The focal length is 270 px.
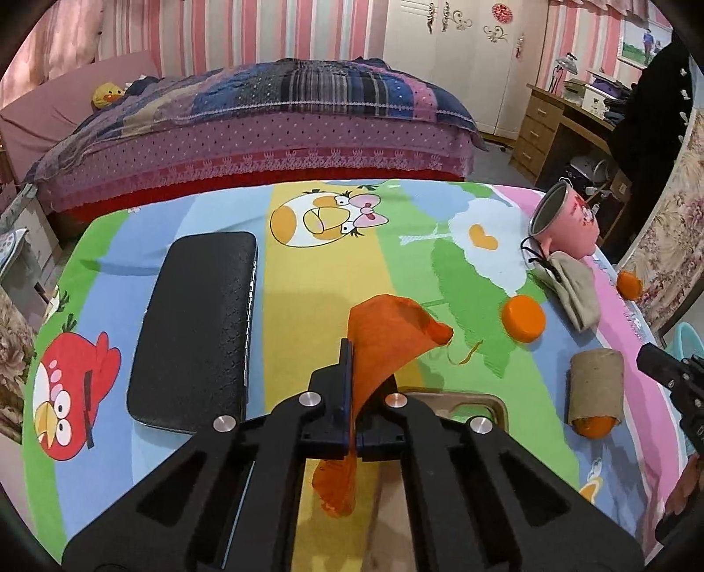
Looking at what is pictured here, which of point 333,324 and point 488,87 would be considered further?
point 488,87

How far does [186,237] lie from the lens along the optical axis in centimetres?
19.6

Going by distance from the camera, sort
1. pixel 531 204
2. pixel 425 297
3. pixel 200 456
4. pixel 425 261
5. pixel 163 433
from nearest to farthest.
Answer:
pixel 200 456 < pixel 163 433 < pixel 425 297 < pixel 425 261 < pixel 531 204

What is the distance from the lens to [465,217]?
0.265 metres

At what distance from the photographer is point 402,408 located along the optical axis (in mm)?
76

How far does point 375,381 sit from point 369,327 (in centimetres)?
3.6

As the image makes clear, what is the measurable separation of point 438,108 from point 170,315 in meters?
0.959

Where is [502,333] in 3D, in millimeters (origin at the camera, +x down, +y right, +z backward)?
(40, 113, -181)

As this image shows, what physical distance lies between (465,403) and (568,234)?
0.208 meters

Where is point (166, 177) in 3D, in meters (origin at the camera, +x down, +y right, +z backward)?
(-0.379, -0.684, -0.784)

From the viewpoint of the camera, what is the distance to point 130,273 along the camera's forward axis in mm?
187

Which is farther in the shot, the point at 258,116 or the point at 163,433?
the point at 258,116

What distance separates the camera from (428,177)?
954 mm

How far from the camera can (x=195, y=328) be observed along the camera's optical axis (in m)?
0.149

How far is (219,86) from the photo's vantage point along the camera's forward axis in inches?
29.00

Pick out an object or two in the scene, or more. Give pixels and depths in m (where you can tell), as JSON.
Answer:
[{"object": "tube", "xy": [597, 391]}, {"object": "black case", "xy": [198, 325], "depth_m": 0.151}, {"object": "orange mesh net bag", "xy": [387, 339]}]

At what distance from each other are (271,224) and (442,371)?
18.2cm

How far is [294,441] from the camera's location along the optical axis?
6.0 centimetres
